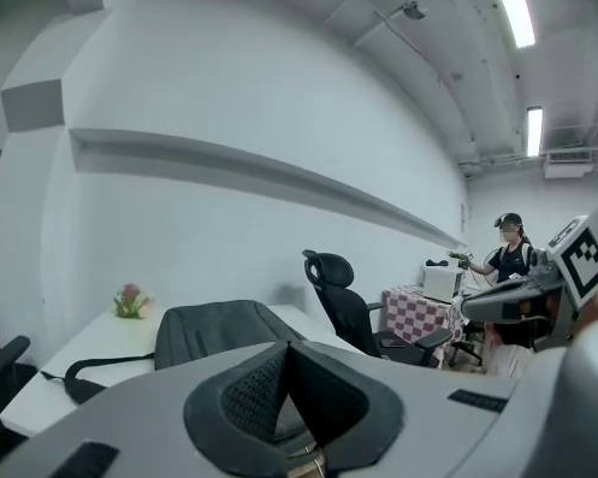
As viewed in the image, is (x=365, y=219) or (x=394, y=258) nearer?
(x=365, y=219)

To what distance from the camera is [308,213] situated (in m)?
1.17

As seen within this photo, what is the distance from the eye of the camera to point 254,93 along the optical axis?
81.3 cm

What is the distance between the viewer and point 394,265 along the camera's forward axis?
1.74 m

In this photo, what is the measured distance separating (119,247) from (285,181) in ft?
3.12

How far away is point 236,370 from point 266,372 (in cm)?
1.8

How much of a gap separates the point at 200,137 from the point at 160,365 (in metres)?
0.83

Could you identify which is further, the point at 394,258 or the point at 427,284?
the point at 394,258

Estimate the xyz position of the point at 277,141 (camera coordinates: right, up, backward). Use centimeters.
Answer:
(-10.6, 50.6, -88.3)

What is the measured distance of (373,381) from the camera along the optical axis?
5.9cm

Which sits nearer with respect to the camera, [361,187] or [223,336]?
[223,336]

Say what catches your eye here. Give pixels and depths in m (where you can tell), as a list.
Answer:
- backpack (215,334): 0.378 m
- person (513,261)

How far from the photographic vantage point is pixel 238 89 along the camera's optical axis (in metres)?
0.77

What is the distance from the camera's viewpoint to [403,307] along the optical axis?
4.700 feet

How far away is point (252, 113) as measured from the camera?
0.81 meters

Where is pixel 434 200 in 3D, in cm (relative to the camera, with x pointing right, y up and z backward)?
(175.4, 51.7, -206.2)

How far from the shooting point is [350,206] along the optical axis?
54.53 inches

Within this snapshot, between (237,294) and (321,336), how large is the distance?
54.1cm
